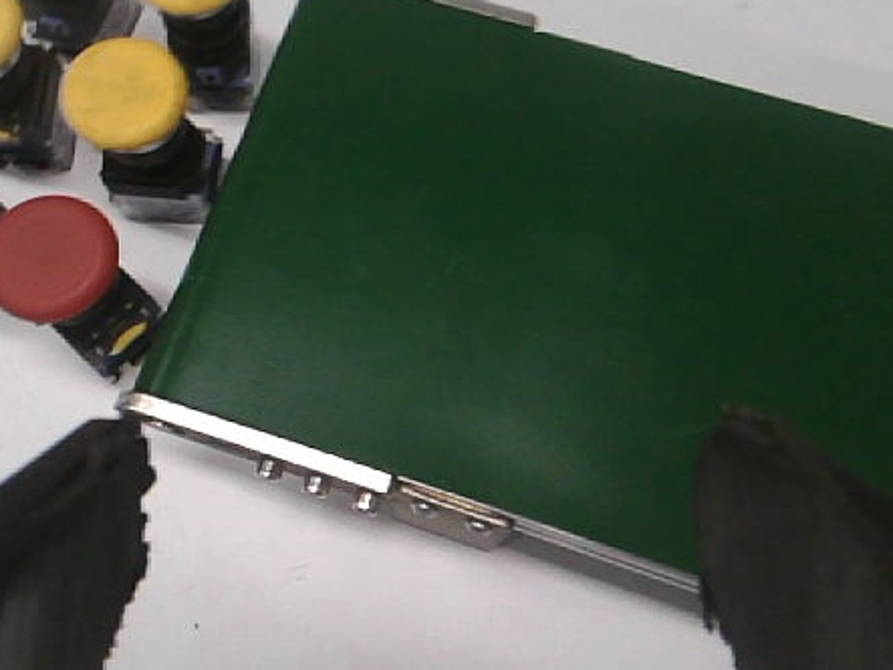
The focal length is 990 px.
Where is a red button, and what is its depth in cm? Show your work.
Position in the image: (51, 253)
Endpoints: (49, 196), (49, 321)
Size in pixels = 321 - 196 = 125 px
Real size: about 3.7 cm
Depth = focal length * real size / size in pixels = 990 * 3.7 / 125 = 29.3 cm
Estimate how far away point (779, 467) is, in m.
0.103
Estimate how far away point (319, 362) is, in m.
0.277
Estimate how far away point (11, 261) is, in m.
0.279
